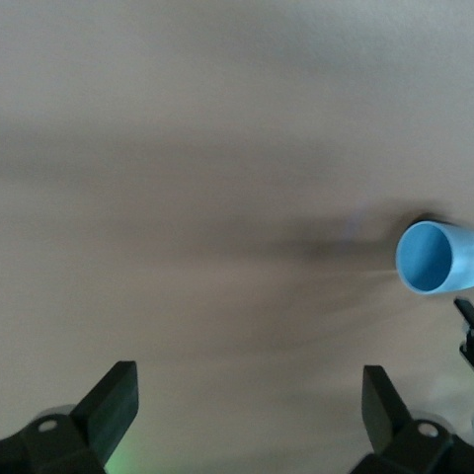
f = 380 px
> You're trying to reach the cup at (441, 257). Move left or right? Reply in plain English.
In this image, the cup at (441, 257) sits on the gripper's right.
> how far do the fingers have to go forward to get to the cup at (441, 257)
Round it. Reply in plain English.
The fingertips would draw level with the cup at (441, 257) after a forward move of 26 centimeters.
